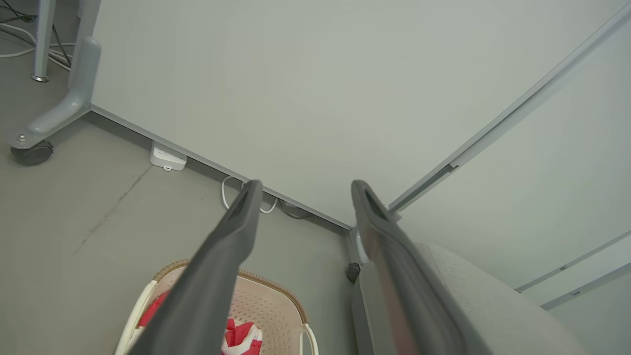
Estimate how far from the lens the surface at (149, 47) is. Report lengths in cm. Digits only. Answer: 52.7
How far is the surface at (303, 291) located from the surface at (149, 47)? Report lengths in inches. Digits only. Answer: 29.0
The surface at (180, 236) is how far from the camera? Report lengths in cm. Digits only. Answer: 58.8
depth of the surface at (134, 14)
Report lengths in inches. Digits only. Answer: 19.1
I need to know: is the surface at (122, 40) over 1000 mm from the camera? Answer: No
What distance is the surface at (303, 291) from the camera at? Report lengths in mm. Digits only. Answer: 702
